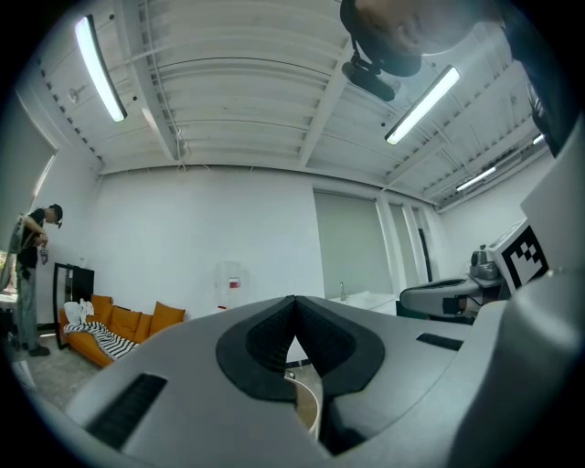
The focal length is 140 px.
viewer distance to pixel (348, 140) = 5.6 feet
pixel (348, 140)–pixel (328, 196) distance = 3.3 feet
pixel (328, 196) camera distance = 7.9 feet
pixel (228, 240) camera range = 5.1 feet
